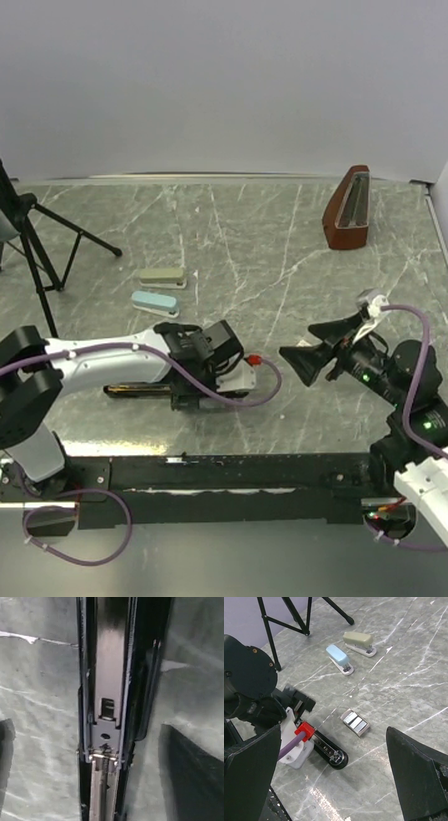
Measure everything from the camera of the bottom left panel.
The depth at the surface at x=193, y=729 is 16.8 centimeters.
From where the picture was taken, the surface at x=157, y=649 is about 14.0 centimeters away.
Between the surface at x=38, y=718 and the surface at x=10, y=760, the one that lies farther from the camera is the surface at x=10, y=760.
For the surface at x=183, y=612 versus the surface at x=120, y=809, the deeper object is the surface at x=120, y=809.
The range from the camera to the surface at x=217, y=609 is 12.4 centimeters.
distance from the surface at x=193, y=729 to the surface at x=183, y=612 is roughly 6.1 centimeters
